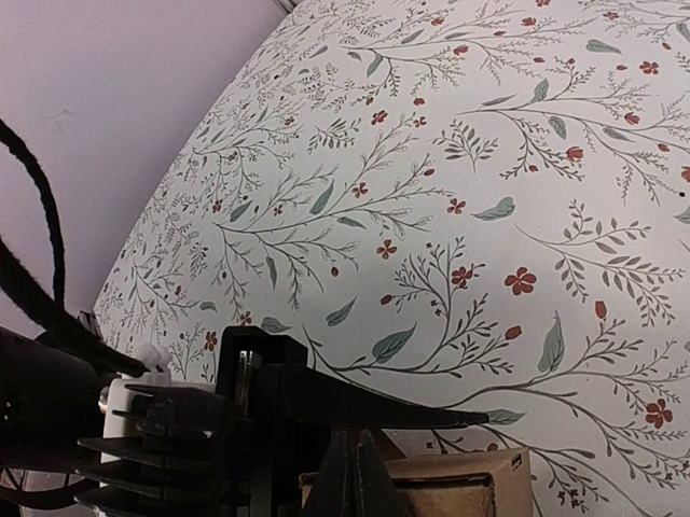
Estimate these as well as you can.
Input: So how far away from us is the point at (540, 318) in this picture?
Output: 173 mm
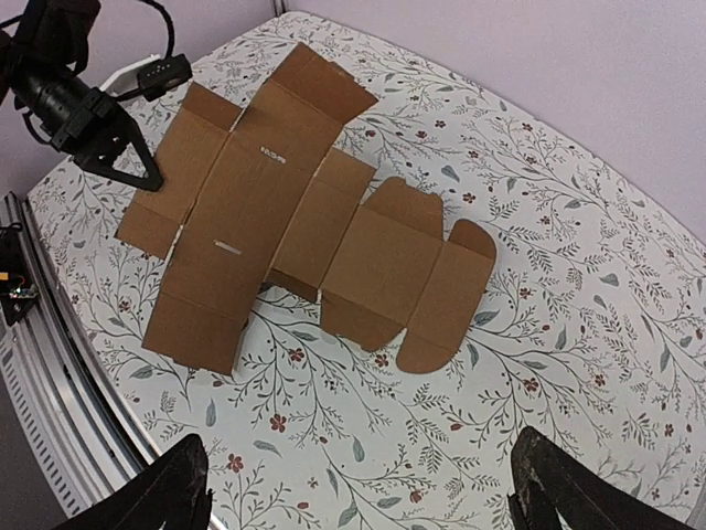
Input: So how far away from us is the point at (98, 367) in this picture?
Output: 374 mm
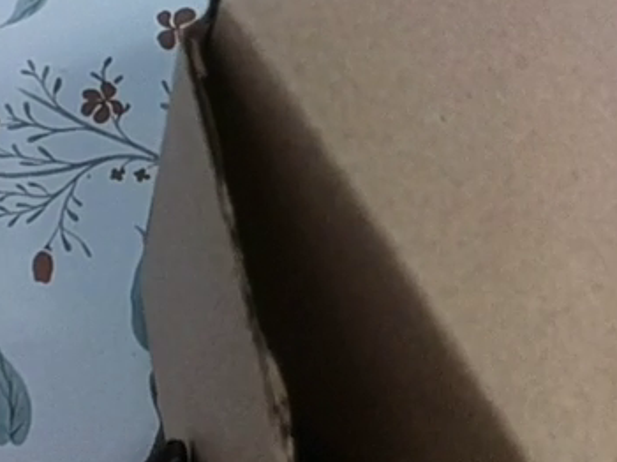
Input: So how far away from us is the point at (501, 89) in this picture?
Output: 63 mm
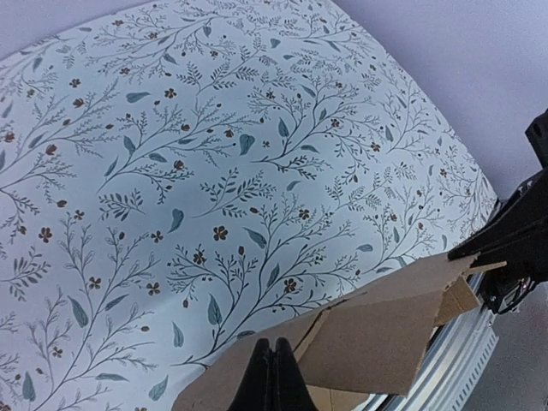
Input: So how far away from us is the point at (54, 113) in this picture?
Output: 295 mm
